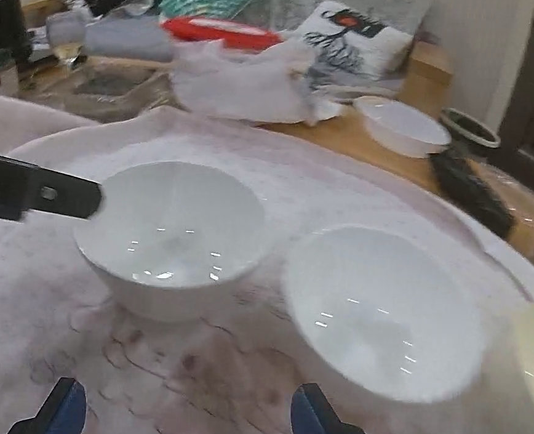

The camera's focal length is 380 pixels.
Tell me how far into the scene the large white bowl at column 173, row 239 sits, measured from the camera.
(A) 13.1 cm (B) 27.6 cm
B

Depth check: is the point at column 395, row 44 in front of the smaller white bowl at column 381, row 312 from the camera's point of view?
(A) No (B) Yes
A

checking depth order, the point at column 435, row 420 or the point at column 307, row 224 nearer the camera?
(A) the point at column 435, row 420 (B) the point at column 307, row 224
A

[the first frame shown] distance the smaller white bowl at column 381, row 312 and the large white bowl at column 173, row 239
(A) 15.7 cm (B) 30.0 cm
A

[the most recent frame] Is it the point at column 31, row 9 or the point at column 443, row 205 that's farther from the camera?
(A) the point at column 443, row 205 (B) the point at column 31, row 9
B

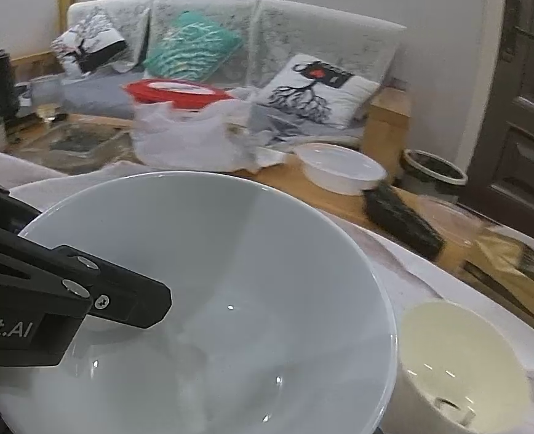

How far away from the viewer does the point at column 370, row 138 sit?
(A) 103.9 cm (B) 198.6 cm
A

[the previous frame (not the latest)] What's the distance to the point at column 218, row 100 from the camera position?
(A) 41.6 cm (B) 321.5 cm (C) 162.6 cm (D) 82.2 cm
A

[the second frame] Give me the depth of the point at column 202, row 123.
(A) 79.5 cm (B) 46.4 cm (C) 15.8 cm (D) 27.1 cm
B

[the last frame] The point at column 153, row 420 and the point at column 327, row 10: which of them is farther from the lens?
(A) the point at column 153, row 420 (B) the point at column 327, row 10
B

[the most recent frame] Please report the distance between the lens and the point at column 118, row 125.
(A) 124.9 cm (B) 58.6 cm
B

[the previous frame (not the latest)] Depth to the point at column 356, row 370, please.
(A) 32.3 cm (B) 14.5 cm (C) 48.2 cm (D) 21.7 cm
D

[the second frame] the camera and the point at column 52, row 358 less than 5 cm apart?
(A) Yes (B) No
B

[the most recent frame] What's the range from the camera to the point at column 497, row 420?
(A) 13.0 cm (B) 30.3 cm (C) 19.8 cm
C

